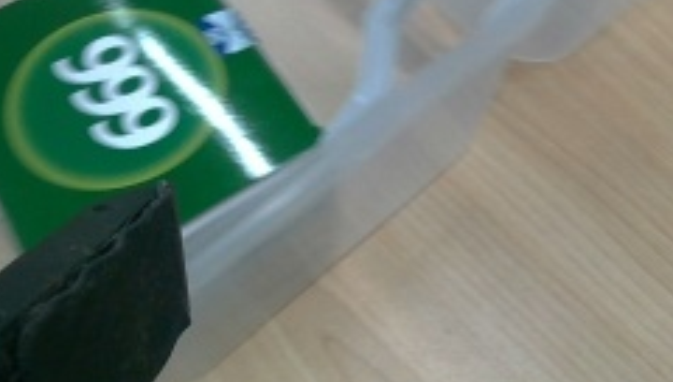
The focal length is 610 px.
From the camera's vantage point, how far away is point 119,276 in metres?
0.077

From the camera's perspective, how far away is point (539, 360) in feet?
0.715

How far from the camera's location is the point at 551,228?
239mm

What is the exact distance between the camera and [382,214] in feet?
0.791

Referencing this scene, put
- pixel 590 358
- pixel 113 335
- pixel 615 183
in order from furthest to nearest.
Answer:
pixel 615 183, pixel 590 358, pixel 113 335

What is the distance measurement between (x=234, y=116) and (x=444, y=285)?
108 mm

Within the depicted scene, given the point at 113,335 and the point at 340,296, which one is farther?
the point at 340,296

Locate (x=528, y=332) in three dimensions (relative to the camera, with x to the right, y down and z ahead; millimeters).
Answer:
(72, 53, 222)

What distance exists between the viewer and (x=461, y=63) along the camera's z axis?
6.95 inches

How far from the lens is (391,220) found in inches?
9.49

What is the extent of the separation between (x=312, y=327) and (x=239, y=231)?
82mm

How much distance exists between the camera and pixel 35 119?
0.553 ft

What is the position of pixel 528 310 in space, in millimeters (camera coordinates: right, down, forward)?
(73, 45, 225)

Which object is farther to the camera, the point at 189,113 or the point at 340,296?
the point at 340,296

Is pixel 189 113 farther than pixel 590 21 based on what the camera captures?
No

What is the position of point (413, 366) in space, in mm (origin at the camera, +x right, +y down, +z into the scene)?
(28, 62, 219)

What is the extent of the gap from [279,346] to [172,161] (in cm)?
9.0

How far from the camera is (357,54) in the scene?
0.909ft

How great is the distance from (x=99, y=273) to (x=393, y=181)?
0.175 m

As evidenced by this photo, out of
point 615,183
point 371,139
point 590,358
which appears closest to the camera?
point 371,139

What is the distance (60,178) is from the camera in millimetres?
163

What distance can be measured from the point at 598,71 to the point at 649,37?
1.44 inches

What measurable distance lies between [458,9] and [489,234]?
0.383 ft
